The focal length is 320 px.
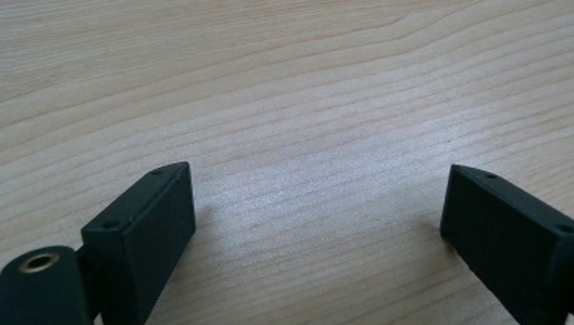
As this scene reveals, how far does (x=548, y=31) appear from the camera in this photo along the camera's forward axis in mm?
147

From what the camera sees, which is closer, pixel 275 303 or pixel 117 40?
pixel 275 303

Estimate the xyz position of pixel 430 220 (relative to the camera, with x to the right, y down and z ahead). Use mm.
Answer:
(47, 19, 104)

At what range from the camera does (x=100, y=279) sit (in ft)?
0.199

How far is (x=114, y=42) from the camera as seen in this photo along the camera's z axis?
14.0cm

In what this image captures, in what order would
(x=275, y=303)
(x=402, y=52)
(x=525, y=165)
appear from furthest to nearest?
1. (x=402, y=52)
2. (x=525, y=165)
3. (x=275, y=303)

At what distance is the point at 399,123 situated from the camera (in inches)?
4.79

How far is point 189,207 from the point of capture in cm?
8.6

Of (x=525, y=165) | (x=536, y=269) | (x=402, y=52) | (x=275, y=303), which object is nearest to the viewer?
(x=536, y=269)

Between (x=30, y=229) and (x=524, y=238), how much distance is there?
0.135 meters

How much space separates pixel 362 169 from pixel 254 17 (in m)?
0.090

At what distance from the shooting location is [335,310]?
91 millimetres

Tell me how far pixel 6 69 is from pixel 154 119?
7.1 cm

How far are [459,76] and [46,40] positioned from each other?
0.586ft

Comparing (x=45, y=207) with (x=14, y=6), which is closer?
(x=45, y=207)

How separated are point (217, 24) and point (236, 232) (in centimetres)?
9.8

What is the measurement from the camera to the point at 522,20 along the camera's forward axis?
0.151 metres

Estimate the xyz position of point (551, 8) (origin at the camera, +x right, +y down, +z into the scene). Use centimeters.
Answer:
(12.8, -7.5, 15.5)

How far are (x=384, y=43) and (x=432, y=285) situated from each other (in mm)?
101

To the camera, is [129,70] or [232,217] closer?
[232,217]

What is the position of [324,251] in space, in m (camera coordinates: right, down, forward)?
(0.011, 0.027, 0.099)

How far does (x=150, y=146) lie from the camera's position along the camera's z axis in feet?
0.380

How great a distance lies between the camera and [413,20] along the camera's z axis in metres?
0.150
